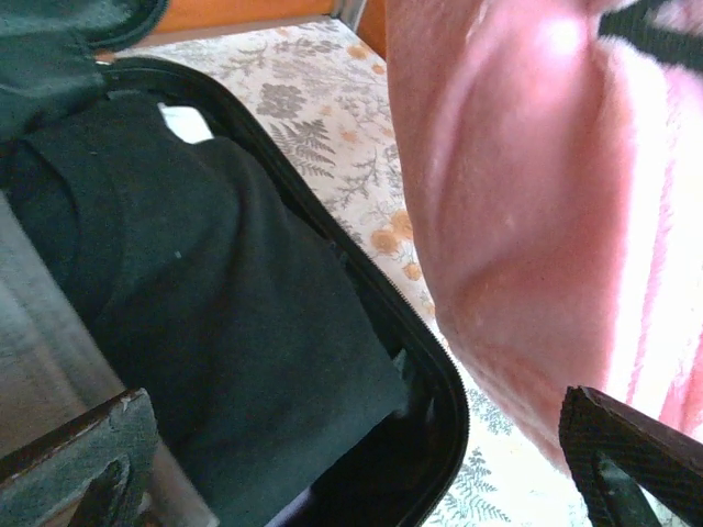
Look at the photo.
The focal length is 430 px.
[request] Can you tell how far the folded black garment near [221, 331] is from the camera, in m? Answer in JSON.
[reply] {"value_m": 0.203}
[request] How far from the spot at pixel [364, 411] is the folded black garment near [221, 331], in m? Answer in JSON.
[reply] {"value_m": 0.078}
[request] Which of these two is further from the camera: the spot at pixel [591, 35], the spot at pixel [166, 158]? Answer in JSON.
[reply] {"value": "spot at pixel [166, 158]"}
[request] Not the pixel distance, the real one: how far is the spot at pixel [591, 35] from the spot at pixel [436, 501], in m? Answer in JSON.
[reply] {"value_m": 0.204}
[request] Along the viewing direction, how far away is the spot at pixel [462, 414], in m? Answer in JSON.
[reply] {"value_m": 0.224}
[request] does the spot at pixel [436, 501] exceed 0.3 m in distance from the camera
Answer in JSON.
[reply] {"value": false}
